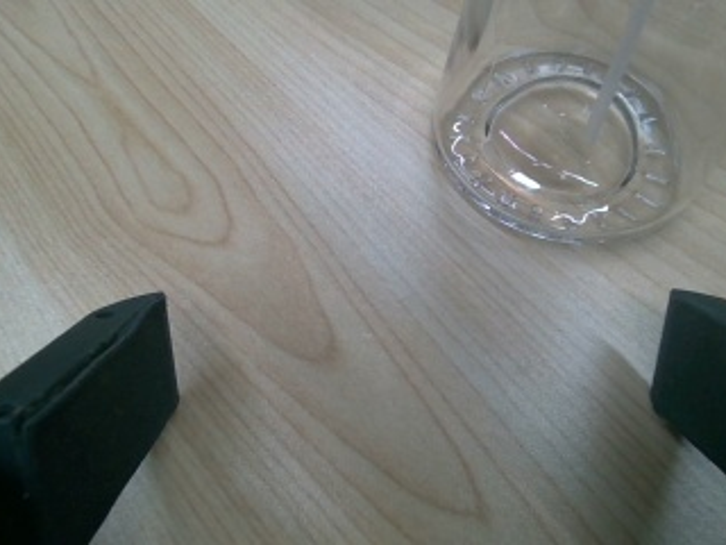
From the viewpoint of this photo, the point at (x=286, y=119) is 13 cm away.
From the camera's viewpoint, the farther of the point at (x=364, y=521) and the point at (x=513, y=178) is the point at (x=513, y=178).
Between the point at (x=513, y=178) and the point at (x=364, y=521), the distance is 8 cm.
